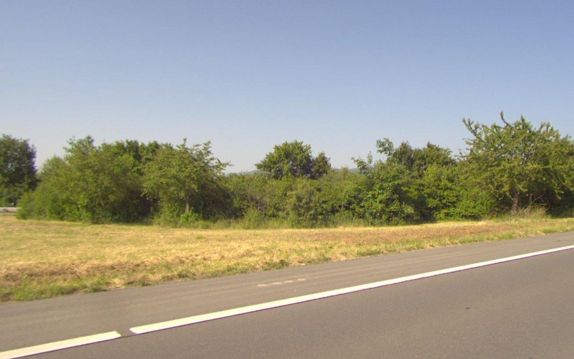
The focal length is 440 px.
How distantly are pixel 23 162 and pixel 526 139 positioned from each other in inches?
2640

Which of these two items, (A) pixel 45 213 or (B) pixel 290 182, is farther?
(A) pixel 45 213

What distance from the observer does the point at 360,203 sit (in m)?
36.0

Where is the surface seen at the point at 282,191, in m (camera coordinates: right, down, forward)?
(-0.35, 0.95, 35.56)

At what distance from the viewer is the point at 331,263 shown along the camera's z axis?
9.60 m

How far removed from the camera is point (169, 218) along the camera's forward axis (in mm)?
33324

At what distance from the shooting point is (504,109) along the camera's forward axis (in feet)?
112

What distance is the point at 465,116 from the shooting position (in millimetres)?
34772

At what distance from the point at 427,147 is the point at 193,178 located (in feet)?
123

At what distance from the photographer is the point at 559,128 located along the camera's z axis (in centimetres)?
3318

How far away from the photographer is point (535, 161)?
33253 millimetres

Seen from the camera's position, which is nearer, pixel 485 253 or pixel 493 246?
pixel 485 253

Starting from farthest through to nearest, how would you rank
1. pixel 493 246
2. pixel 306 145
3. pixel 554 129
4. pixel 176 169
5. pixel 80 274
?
pixel 306 145 → pixel 554 129 → pixel 176 169 → pixel 493 246 → pixel 80 274

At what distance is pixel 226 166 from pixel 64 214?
51.7ft

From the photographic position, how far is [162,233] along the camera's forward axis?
1038 inches

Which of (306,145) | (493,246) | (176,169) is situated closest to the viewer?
(493,246)

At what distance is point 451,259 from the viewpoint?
32.9 ft

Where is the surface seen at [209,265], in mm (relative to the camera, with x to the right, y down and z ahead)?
(-1778, 1906, 10100)

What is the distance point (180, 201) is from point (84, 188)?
7054 mm

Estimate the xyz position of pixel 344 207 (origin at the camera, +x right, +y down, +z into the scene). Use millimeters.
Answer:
(4881, 2272, 36337)

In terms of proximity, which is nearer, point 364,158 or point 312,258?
point 312,258

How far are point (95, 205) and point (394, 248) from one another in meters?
33.7

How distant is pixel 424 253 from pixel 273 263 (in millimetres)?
4287
